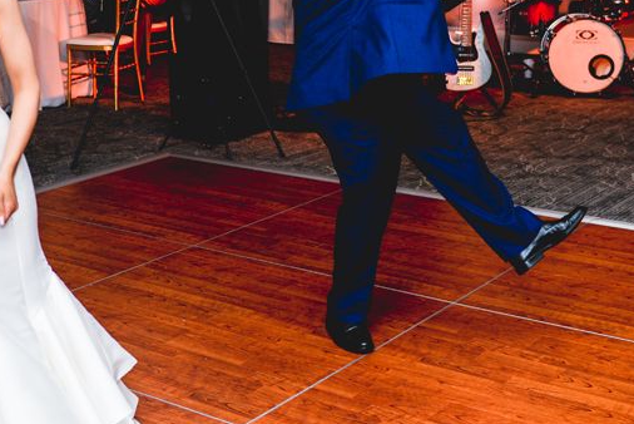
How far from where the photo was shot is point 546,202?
17.1 ft

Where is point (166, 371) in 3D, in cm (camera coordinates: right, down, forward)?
(-46, 49, 339)

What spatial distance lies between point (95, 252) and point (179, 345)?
108 cm

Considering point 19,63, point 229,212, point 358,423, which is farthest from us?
point 229,212

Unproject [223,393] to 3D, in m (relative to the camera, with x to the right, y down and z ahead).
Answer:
(-0.27, 0.52, 3.24)

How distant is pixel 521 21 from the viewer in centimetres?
871

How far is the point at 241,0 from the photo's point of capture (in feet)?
33.2

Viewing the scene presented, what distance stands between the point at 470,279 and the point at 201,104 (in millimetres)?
2711

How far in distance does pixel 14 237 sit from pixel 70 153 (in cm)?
396

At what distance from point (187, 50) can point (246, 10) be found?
395 centimetres

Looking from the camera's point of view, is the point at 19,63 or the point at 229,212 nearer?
the point at 19,63

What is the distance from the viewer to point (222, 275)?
4229mm

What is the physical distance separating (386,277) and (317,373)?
90 centimetres

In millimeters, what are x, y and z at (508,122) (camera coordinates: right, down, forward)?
(1256, -596, 7264)

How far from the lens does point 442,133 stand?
133 inches

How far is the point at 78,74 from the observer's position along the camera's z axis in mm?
8071

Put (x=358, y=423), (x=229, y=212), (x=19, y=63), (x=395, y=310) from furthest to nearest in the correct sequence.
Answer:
1. (x=229, y=212)
2. (x=395, y=310)
3. (x=358, y=423)
4. (x=19, y=63)

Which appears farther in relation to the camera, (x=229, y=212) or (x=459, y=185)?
(x=229, y=212)

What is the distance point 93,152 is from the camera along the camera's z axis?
6328 millimetres

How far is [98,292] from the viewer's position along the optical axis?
4044 millimetres

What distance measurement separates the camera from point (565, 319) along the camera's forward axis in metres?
3.77

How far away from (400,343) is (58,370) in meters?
1.38
